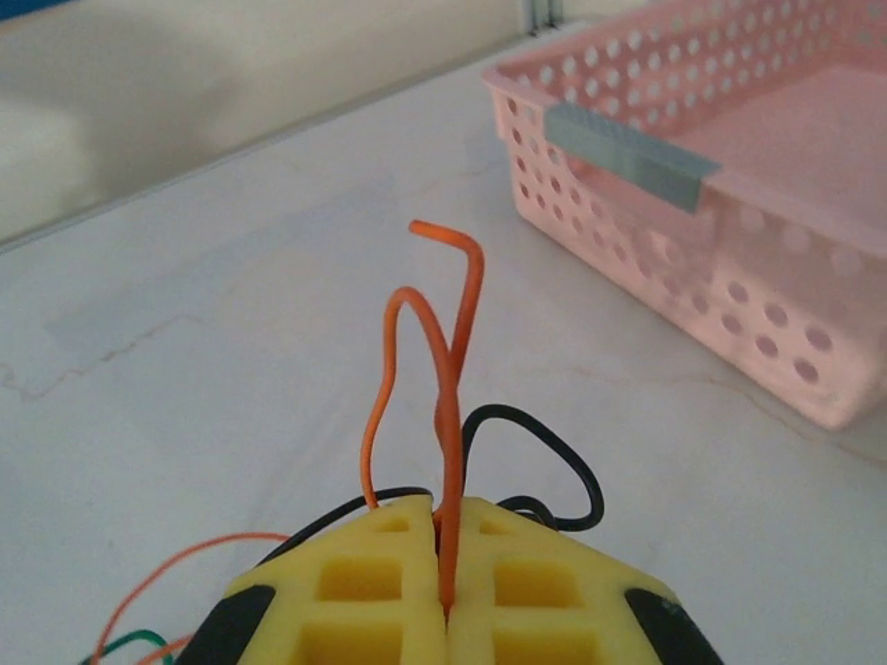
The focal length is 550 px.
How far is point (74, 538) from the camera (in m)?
0.21
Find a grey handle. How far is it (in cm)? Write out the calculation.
Pixel: (670, 172)
Edge pixels: (617, 174), (636, 131)
Size in the image = √((636 - 617)² + (174 - 131)²) = 47 px
True size ≈ 1.5 cm
Distance = focal length · true size / size in the image = 550 · 1.5 / 47 = 17.6 cm
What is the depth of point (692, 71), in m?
0.32
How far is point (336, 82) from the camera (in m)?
0.57
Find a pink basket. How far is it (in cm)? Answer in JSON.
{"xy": [743, 125], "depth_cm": 33.7}
